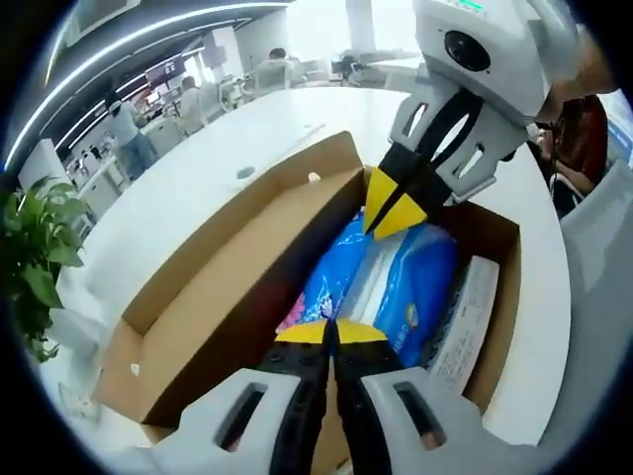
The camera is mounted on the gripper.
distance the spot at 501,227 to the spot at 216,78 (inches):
155.8
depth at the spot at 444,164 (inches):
4.1
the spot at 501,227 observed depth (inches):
4.9
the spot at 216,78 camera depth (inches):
96.9
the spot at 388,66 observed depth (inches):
62.7
